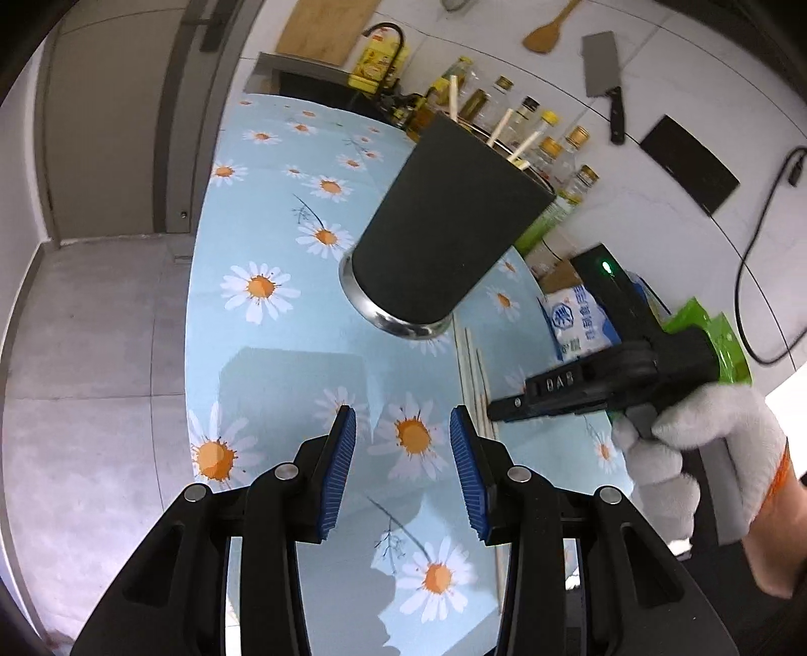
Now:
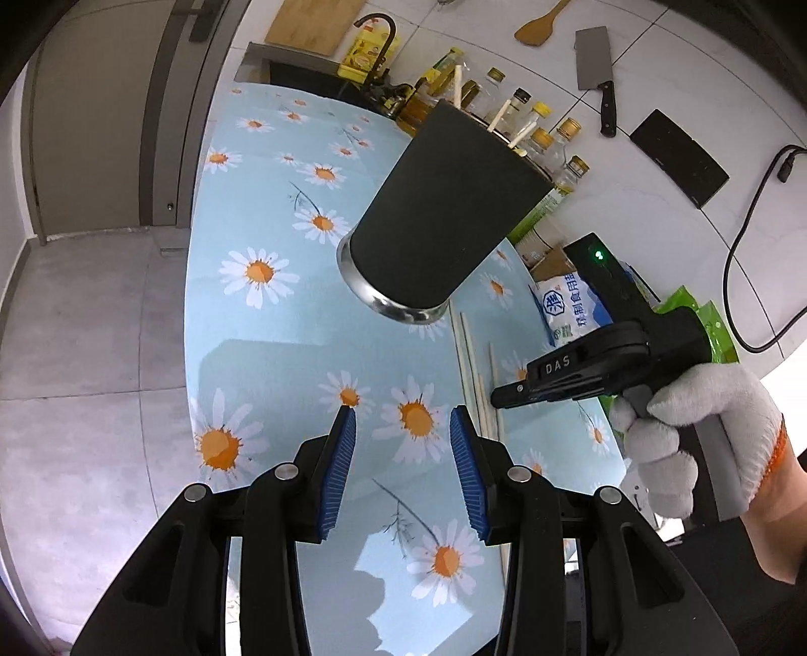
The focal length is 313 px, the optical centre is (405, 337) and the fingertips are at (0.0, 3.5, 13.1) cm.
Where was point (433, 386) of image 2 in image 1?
[432, 403]
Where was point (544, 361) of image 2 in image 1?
[545, 377]
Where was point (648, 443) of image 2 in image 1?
[651, 465]
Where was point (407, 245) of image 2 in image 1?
[406, 260]
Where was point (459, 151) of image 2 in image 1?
[457, 164]
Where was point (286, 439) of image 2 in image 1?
[280, 453]
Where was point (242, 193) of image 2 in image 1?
[247, 206]
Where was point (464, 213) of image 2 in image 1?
[462, 227]
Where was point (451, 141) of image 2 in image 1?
[448, 153]
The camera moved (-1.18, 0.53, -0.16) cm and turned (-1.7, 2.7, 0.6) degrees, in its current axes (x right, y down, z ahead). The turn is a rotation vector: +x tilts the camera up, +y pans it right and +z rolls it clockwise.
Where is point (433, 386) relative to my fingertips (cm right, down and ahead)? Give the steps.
In image 1: (432, 403)
Lens distortion: small
Without the rotation = (432, 403) rotated by (1.7, -2.7, -0.6) degrees = (418, 393)
Disparity in x = 418 - 433 = -15 px
Pixels from centre = 418 - 405 = 13 px
Depth = (focal length * move right - pixels from centre * move ahead) / disparity = (313 * (-1.18) - 13 * (-0.16)) / (-15) = (-369.34 - (-2.08)) / (-15) = -367.26 / (-15) = 24.5 cm
Right of the camera = (x - centre x) * depth / focal length = (433 - 405) * 24.5 / 313 = 2.2 cm
Down from the camera = (y - centre y) * depth / focal length = (386 - 337) * 24.5 / 313 = 3.8 cm
From the fingertips = (right, down, depth) - fingertips = (2.2, 3.8, 24.5) - (0.0, 3.5, 13.1) = (2.2, 0.3, 11.4) cm
Between the fingers? no
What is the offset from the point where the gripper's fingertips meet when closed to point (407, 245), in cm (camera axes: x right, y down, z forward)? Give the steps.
In image 1: (406, 260)
Lens distortion: small
Without the rotation = (406, 260) rotated by (1.7, -2.7, -0.6) degrees = (390, 250)
Disparity in x = 390 - 407 = -17 px
Pixels from centre = 390 - 405 = -15 px
Depth = (focal length * move right - pixels from centre * move ahead) / disparity = (313 * (-1.18) - (-15) * (-0.16)) / (-17) = (-369.34 - 2.4) / (-17) = -371.74 / (-17) = 21.9 cm
Right of the camera ≈ 0.1 cm
Down from the camera ≈ -6.6 cm
From the fingertips = (right, down, depth) - fingertips = (0.1, -6.6, 21.9) - (0.0, 3.5, 13.1) = (0.1, -10.1, 8.8) cm
Between the fingers? no
